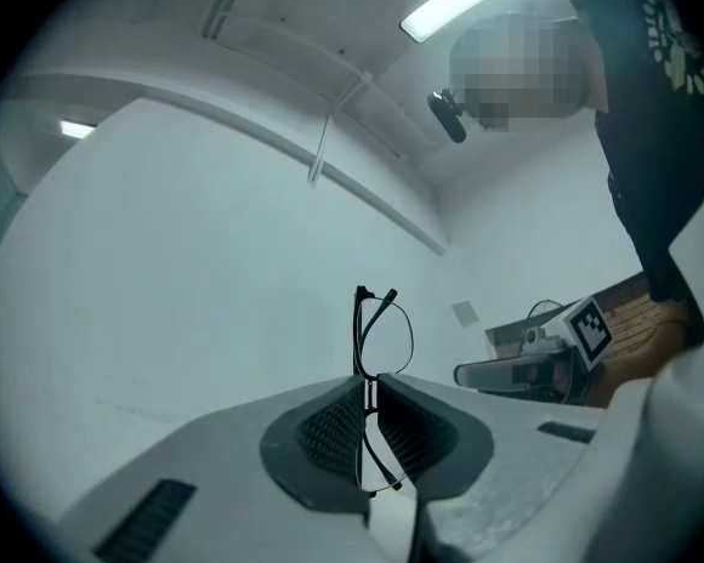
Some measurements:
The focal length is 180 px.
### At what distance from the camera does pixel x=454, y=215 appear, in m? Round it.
approximately 1.6 m

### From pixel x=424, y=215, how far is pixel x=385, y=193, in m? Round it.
approximately 0.5 m

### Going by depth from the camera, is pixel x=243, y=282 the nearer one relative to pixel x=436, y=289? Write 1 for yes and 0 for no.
1

